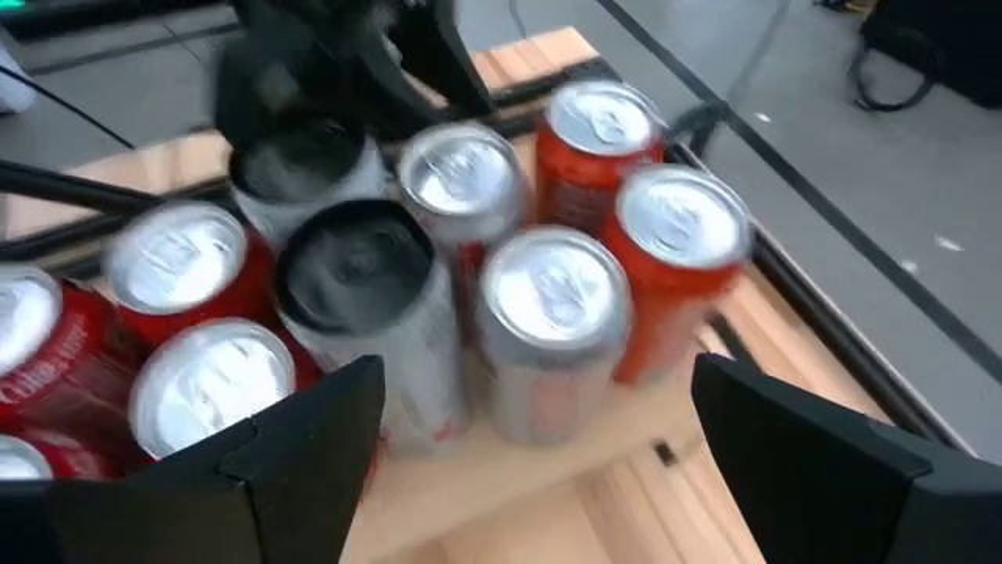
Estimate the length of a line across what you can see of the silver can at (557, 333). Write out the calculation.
Real size ≈ 6.1 cm
Endpoints: (481, 344), (629, 324)
Size in pixels = √((629 − 481)² + (344 − 324)²) = 149 px
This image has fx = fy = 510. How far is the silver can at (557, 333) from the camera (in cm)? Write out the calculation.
Distance = focal length × real size / size in pixels = 510 × 6.1 / 149 = 20.9 cm
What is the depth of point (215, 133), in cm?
64.2
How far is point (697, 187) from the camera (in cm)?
23.5
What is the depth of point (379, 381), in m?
0.103
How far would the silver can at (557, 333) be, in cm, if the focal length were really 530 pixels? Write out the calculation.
Distance = focal length × real size / size in pixels = 530 × 6.1 / 149 = 21.7 cm
